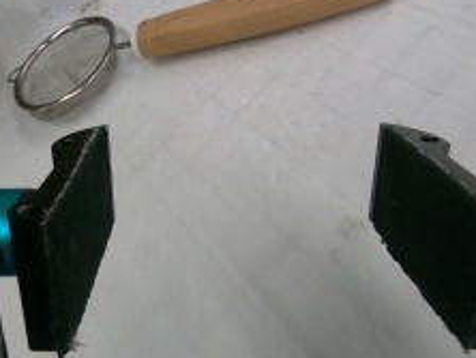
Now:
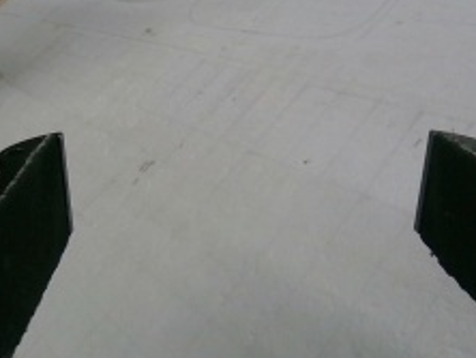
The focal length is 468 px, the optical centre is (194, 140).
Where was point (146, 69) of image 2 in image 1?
[322, 27]
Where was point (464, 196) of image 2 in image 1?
on the gripper
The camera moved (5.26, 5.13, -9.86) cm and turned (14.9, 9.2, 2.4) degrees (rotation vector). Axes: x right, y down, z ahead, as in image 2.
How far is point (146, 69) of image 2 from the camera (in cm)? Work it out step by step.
Same point in image 1: (322, 27)
Lens distortion: small
With the camera's turn undone = (322, 27) rotated by (-14.9, -9.2, -2.4) degrees = (239, 149)
Parallax in x = 239 - 146 = 93 px
Pixels from centre = 239 - 194 = 45 px
Depth = (focal length × move right - pixels from centre × move ahead) / parallax = (468 × 5.26 - 45 × (-9.86)) / 93 = (2461.68 - (-443.7)) / 93 = 2905.38 / 93 = 31.2 cm
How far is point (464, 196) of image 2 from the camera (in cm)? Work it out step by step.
Same point in image 1: it moves with the camera, so can't triangulate
Depth ≈ 8.6 cm
